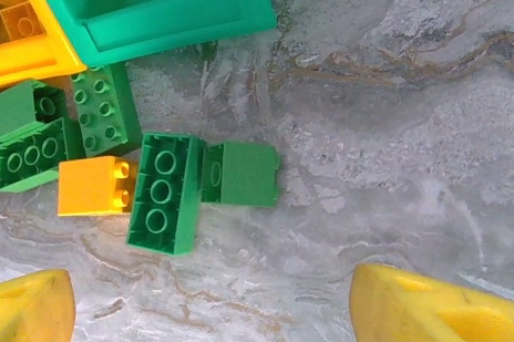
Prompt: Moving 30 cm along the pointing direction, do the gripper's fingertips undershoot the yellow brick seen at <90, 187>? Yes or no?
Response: no

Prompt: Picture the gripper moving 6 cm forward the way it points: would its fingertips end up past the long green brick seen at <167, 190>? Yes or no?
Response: no

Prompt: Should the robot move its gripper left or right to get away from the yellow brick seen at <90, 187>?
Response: right

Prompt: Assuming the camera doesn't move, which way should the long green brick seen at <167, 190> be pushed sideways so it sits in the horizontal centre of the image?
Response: right

